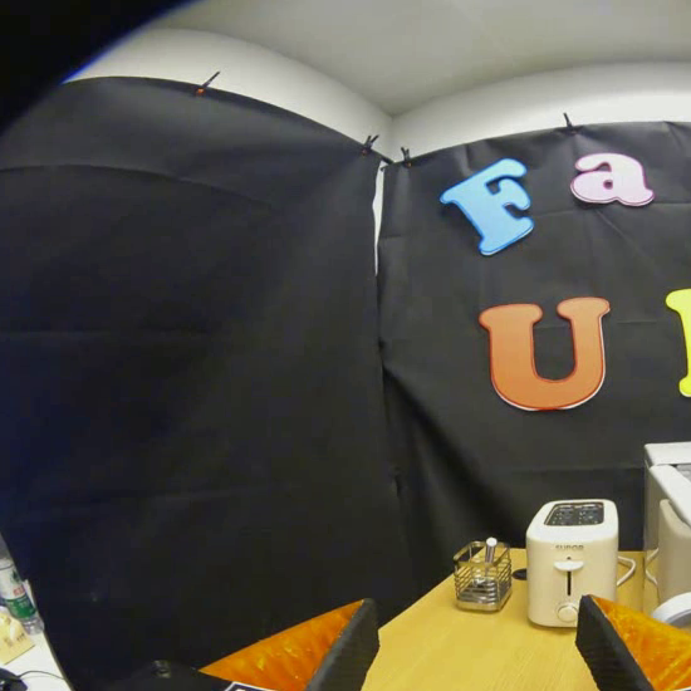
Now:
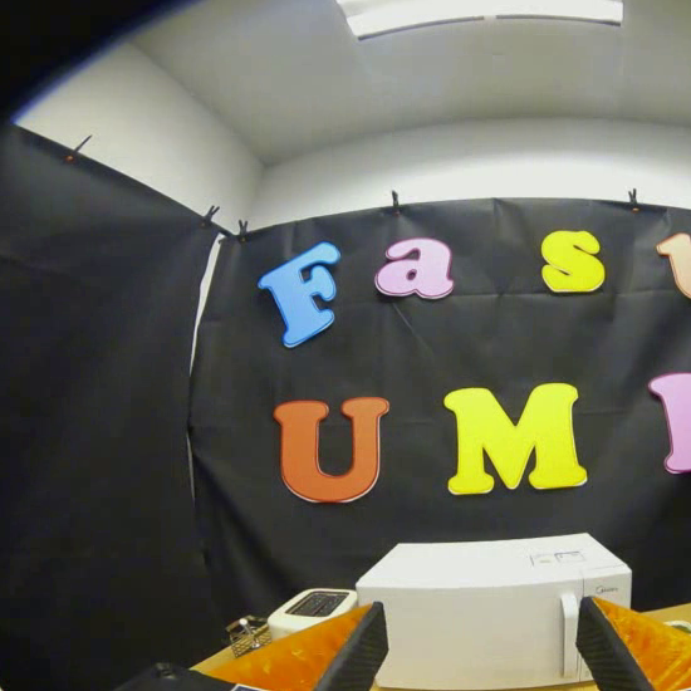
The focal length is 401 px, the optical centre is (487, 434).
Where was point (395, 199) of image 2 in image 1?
[567, 120]
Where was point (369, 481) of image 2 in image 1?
[595, 384]
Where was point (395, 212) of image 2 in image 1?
[571, 132]
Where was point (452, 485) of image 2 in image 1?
[684, 387]
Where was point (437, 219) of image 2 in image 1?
[617, 138]
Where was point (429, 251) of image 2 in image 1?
[619, 164]
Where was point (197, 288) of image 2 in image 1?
[370, 208]
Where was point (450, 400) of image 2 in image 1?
[672, 300]
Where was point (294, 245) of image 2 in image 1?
[471, 164]
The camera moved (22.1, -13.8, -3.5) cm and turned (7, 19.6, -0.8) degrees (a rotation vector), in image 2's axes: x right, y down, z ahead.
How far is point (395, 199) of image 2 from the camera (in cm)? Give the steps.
Same point in image 1: (567, 120)
Lens distortion: too large to triangulate
Depth: about 102.8 cm
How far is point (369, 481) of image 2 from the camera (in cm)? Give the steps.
Same point in image 1: (595, 384)
Lens distortion: too large to triangulate
Depth: about 92.5 cm
